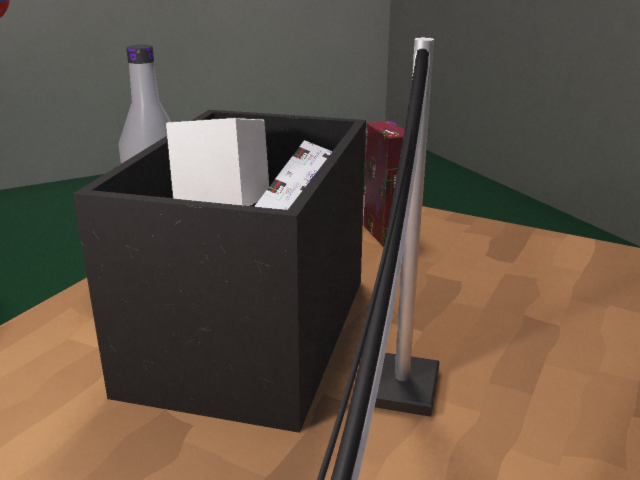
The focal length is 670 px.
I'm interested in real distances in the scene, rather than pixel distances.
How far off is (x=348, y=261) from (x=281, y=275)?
232 millimetres

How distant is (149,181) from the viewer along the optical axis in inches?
26.82

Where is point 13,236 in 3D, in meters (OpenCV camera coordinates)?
(-1.457, -0.017, 3.166)

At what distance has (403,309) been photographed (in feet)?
2.08

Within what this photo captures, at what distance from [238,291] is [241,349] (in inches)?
2.35

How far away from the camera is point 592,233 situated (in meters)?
3.21

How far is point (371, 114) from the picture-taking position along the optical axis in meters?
4.70

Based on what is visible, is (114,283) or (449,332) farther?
(449,332)

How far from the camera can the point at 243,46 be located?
407.3cm

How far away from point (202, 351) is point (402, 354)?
0.639ft

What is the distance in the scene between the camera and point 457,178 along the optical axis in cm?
390.3

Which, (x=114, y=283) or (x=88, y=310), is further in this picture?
(x=88, y=310)

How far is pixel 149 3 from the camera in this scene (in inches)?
146.63

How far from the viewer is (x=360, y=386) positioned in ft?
1.32

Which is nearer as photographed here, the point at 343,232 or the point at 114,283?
the point at 114,283

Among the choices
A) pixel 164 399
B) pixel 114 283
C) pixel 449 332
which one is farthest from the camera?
pixel 449 332

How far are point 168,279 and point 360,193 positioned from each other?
0.30 metres

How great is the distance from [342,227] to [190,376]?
22.4 cm

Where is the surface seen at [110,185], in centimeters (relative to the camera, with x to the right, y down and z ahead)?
(-19.2, -5.0, 60.9)

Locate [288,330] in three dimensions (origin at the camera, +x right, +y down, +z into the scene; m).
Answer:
(-0.027, 0.078, 0.576)

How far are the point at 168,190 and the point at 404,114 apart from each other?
3.97 meters

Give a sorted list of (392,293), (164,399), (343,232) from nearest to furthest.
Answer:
1. (392,293)
2. (164,399)
3. (343,232)

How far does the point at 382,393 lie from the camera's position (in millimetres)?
651
